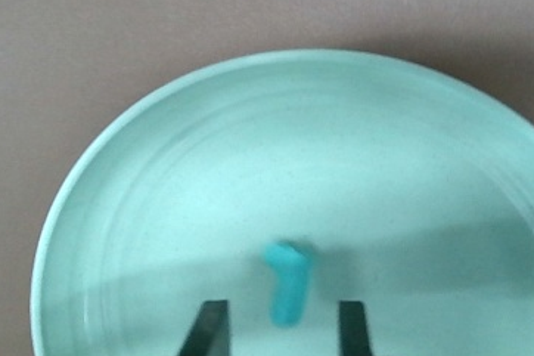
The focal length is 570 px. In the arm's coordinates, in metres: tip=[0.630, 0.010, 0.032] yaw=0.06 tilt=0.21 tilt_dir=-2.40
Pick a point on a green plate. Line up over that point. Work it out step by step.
Green plate: at (431, 157)
Where the gripper would land: (300, 282)
Offset right in the picture ≈ 0.042 m
Offset up in the picture ≈ 0.045 m
Picture right, in the arm's axes = (cos(yaw), sin(yaw)) = (cos(0.06), sin(0.06)) = (0.998, 0.060)
Picture up, in the arm's axes = (-sin(yaw), cos(yaw)) = (-0.060, 0.998)
Move = offset right × picture right + offset up × picture up = 0.042 × (0.998, 0.060) + 0.045 × (-0.060, 0.998) = (0.039, 0.047) m
Target = tip + move = (0.630, 0.010) + (0.039, 0.047) = (0.669, 0.057) m
Distance to move = √(0.039² + 0.047²) = 0.061 m
Lined up to begin with (within 0.02 m)? 0.061 ≥ 0.02, so no
